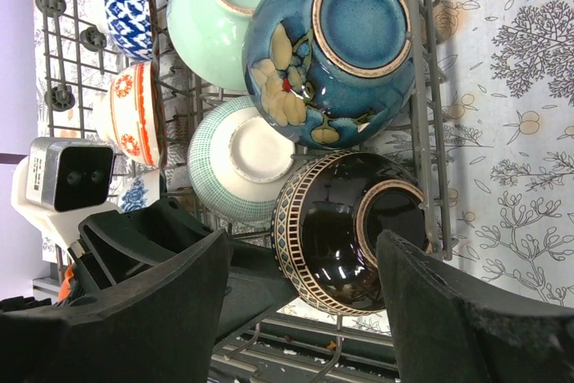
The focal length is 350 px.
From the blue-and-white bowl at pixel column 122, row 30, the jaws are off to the right as seen in the photo.
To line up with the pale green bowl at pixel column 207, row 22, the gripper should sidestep left.
